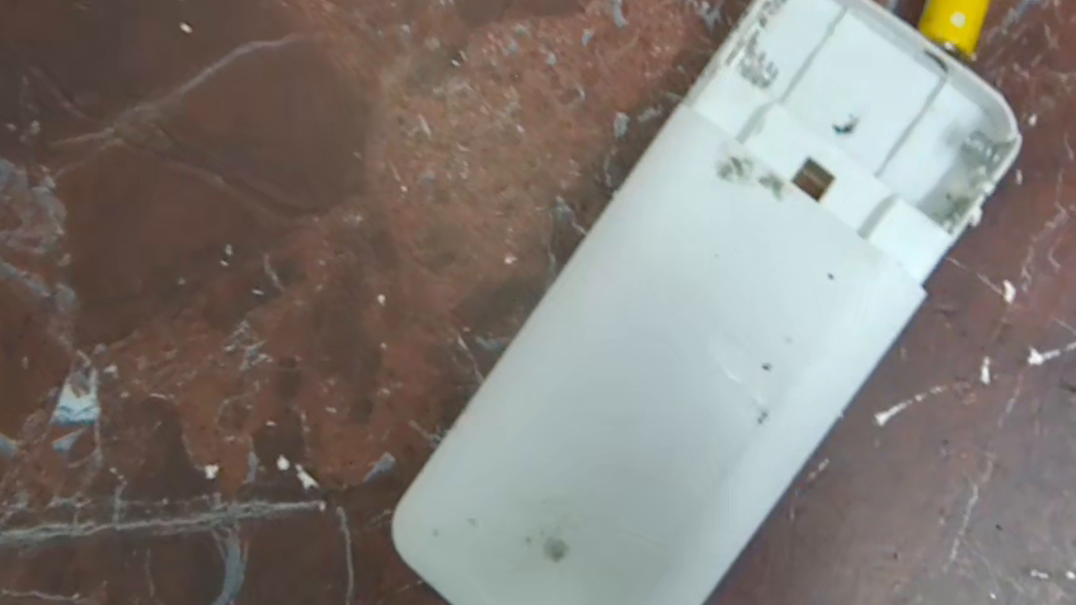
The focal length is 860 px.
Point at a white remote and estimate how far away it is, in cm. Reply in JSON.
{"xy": [700, 369], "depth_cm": 15.3}
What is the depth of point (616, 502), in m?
0.153
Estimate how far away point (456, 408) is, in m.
0.174
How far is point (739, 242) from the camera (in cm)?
15.3
